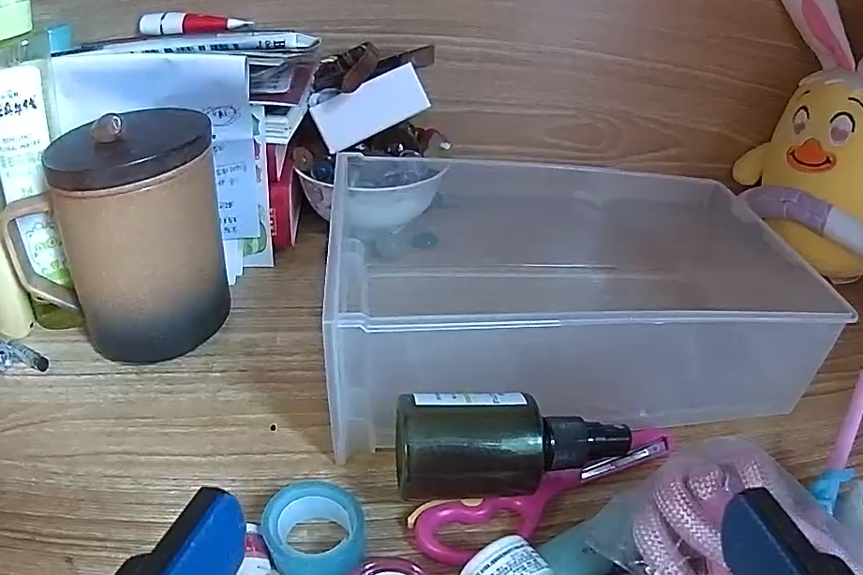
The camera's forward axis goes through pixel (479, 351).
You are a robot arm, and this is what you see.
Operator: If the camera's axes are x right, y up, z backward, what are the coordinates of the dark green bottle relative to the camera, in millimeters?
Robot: (-8, -41, -202)
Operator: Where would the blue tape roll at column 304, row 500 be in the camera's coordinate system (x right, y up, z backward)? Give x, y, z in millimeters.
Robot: (-68, -65, -207)
